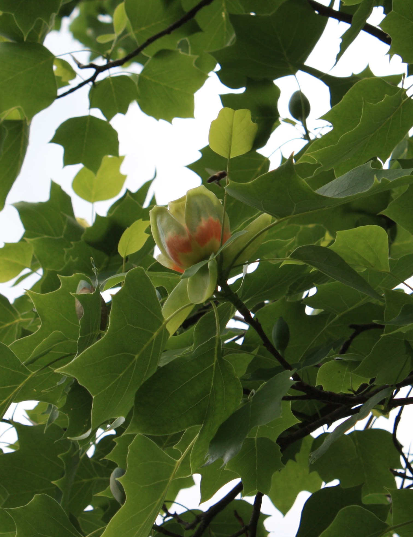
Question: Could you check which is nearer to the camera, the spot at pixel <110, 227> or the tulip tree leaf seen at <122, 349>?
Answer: tulip tree leaf seen at <122, 349>

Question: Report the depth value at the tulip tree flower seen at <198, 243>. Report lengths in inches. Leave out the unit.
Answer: 20.1

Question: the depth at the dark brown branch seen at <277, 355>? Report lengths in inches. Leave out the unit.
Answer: 21.5

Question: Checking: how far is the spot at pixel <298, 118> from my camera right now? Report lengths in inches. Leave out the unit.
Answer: 30.5

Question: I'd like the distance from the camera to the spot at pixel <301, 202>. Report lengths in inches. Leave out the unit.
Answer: 18.9

